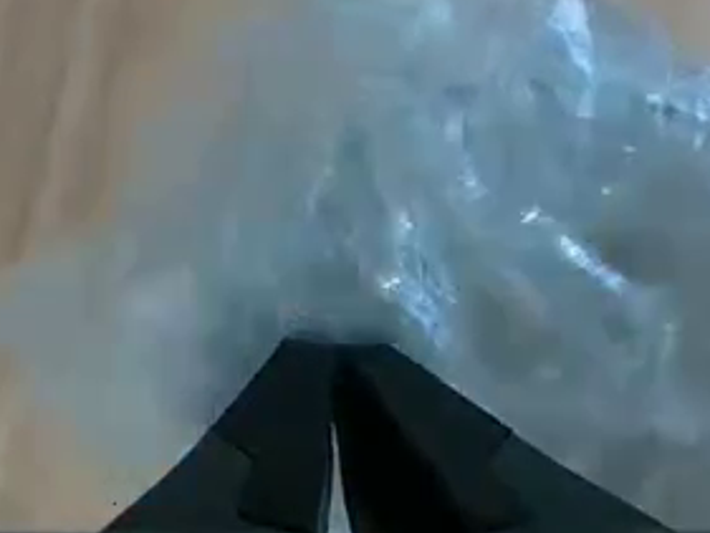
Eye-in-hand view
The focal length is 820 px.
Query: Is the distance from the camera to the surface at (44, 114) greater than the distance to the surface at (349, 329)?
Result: yes
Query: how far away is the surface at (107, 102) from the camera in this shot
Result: approximately 16.7 centimetres
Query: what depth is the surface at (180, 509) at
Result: approximately 6.1 centimetres
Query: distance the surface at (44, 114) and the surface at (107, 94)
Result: approximately 1.4 centimetres
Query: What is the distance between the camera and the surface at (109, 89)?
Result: approximately 16.7 centimetres
